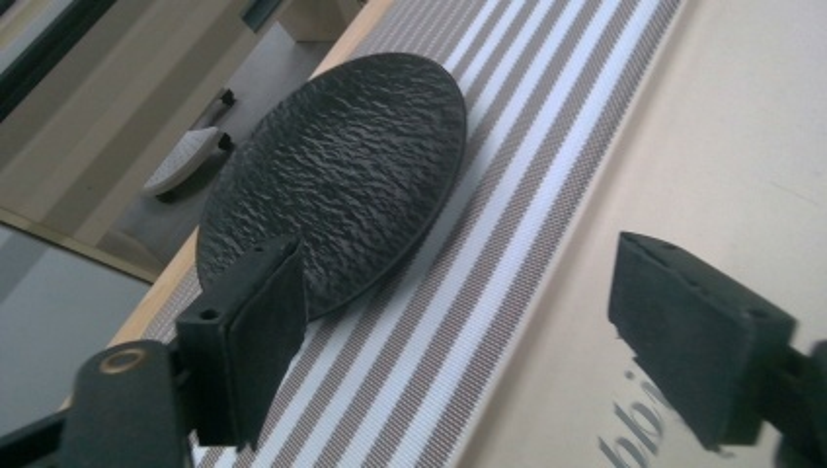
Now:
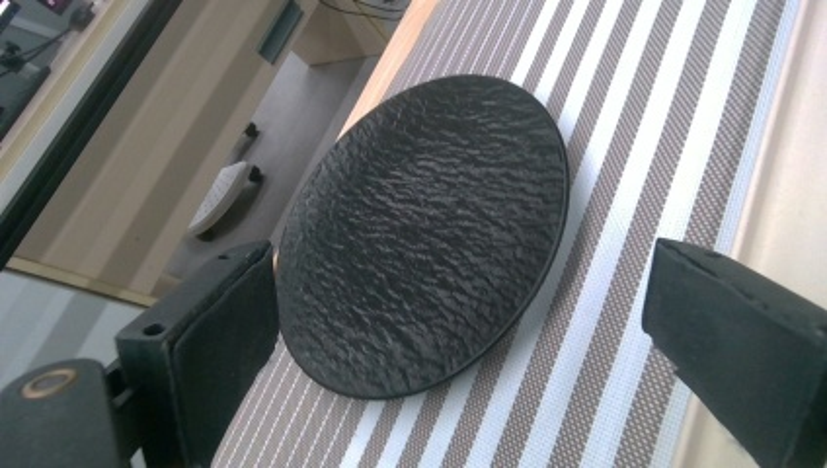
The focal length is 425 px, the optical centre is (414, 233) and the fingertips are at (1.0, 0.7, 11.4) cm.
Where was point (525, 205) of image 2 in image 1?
[426, 171]
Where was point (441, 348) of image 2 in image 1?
[331, 287]
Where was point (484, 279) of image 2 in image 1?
[380, 232]
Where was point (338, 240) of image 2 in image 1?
[266, 192]
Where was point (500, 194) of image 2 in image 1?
[410, 160]
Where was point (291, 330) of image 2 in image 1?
[206, 267]
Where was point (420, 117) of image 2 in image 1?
[358, 88]
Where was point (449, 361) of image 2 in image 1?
[334, 298]
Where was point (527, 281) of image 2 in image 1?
[411, 234]
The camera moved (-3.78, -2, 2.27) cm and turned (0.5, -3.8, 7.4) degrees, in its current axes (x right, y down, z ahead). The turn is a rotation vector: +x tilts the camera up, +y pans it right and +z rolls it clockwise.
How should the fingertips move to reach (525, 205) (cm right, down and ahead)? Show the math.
Match in image 1: (426, 171)
Lens distortion: small
With the camera's turn undone = (426, 171) rotated by (-0.5, 3.8, -7.4) degrees = (446, 172)
Disparity in x = 446 − 525 = -79 px
Pixels from centre = 446 − 414 = 32 px
Depth = (focal length × move right − pixels from centre × move ahead) ÷ disparity = (425 × (-3.78) − 32 × 2.27) ÷ (-79) = (-1606.5 − 72.64) ÷ (-79) = -1679.14 ÷ (-79) = 21.3 cm
Right of the camera = (x − centre x) × depth ÷ focal length = (525 − 414) × 21.3 ÷ 425 = 5.6 cm
Down from the camera = (y − centre y) × depth ÷ focal length = (205 − 233) × 21.3 ÷ 425 = -1.4 cm
From the fingertips = (right, down, depth) − fingertips = (5.6, -1.4, 21.3) − (1.0, 0.7, 11.4) = (4.6, -2.1, 9.9) cm
Between the fingers? no
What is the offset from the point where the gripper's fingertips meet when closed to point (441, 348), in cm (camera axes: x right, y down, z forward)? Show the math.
Match in image 1: (331, 287)
Lens distortion: small
With the camera's turn undone = (331, 287) rotated by (-0.5, 3.8, -7.4) degrees = (368, 299)
Disparity in x = 368 − 441 = -73 px
Pixels from centre = 368 − 414 = -46 px
Depth = (focal length × move right − pixels from centre × move ahead) ÷ disparity = (425 × (-3.78) − (-46) × 2.27) ÷ (-73) = (-1606.5 − (-104.42)) ÷ (-73) = -1502.08 ÷ (-73) = 20.6 cm
Right of the camera = (x − centre x) × depth ÷ focal length = (441 − 414) × 20.6 ÷ 425 = 1.3 cm
Down from the camera = (y − centre y) × depth ÷ focal length = (348 − 233) × 20.6 ÷ 425 = 5.6 cm
From the fingertips = (right, down, depth) − fingertips = (1.3, 5.6, 20.6) − (1.0, 0.7, 11.4) = (0.3, 4.9, 9.2) cm
Between the fingers? no
